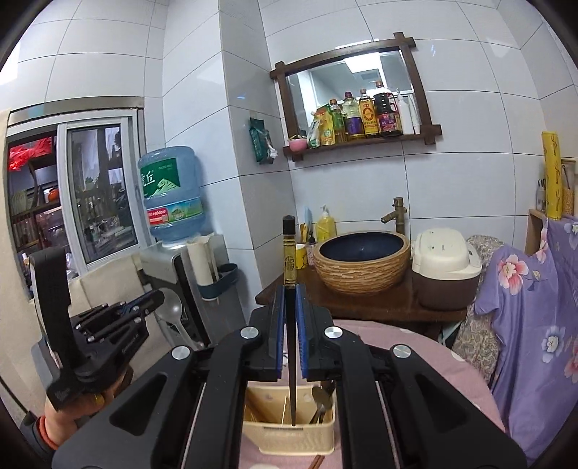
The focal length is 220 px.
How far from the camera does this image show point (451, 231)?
0.623 metres

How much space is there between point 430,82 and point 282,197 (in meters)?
0.935

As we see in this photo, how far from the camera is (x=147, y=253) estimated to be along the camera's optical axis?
82.6cm

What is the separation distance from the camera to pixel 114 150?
799 mm

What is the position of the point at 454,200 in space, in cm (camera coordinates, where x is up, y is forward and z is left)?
(15.0, 79.6, -75.0)

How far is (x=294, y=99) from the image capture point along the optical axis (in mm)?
1027

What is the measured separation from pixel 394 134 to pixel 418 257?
51.5 cm

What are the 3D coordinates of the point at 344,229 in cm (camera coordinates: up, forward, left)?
(1.6, 110.0, -27.8)

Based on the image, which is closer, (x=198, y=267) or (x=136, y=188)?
(x=198, y=267)

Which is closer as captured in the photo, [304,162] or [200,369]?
[200,369]

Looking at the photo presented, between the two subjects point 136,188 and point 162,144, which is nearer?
point 136,188

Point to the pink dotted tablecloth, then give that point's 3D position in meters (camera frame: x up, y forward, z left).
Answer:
(426, 354), at (-0.291, 0.400, -0.330)

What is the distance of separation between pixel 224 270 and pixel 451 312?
0.856 metres

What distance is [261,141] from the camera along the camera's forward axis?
2.839ft

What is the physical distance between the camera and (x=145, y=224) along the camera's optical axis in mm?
949

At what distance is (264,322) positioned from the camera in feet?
0.294

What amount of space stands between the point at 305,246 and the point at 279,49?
1126 mm

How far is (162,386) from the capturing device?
5.2 centimetres

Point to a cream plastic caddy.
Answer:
[289, 438]
